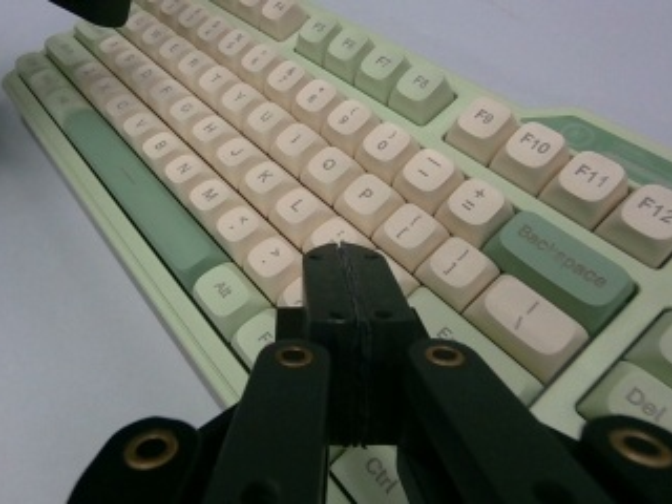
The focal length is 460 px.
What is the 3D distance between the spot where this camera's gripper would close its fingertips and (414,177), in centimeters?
5.6

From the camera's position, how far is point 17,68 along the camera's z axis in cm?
23.2

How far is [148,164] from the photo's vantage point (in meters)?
0.181

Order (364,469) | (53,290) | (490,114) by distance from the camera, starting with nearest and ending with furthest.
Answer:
(364,469)
(490,114)
(53,290)

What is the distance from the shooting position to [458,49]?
234mm

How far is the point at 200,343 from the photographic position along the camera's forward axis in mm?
140

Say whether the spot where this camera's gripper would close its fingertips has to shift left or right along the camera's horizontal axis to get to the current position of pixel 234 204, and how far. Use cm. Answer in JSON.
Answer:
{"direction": "left", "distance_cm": 3.6}

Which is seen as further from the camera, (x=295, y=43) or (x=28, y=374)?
(x=295, y=43)

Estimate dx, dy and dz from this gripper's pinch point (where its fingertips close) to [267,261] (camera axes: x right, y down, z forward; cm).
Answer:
(-2.2, -0.3, 3.3)

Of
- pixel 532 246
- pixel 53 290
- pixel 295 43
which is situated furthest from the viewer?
pixel 295 43

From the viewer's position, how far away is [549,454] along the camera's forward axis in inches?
1.94

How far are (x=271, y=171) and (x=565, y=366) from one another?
0.111 metres

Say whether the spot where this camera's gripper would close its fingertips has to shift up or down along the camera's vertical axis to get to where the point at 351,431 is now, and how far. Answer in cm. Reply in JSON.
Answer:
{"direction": "down", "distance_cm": 2.3}

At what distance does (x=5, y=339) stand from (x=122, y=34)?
166 mm

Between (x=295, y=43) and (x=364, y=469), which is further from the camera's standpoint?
(x=295, y=43)

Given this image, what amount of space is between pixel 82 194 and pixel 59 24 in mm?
204

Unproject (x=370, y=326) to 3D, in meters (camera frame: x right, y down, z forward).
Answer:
(0.005, 0.011, 0.071)

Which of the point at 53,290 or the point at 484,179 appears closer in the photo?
the point at 484,179

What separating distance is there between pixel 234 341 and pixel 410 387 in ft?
0.269

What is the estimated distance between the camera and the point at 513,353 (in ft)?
0.409

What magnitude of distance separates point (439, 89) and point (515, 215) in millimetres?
56

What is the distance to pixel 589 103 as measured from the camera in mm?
205

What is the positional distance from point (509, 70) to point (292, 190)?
5.13 inches

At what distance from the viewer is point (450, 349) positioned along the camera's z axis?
0.069 m

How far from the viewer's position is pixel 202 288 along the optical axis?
0.145 metres

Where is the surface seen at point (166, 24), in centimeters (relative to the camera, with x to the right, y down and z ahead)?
(-8.8, -11.9, 23.1)

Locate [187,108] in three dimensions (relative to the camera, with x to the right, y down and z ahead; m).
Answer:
(-0.064, -0.062, 0.192)
